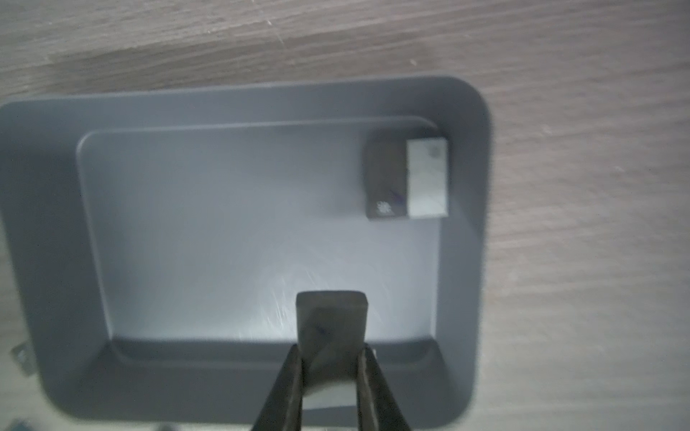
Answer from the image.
Q1. Please estimate how far the box at x=55, y=261 lies from the black eraser at x=386, y=176. Answer in mm. No need to be exact.
A1. Roughly 219 millimetres

Q2. Planning a pinch grasp on the white eraser at x=427, y=177: how wide is it (mm)? No need to be exact.
A2. Roughly 25 millimetres

Q3. What depth would a depth sensor at the camera report for the black eraser at x=386, y=176 (mm)? No need to be exact.
A3. Roughly 151 millimetres

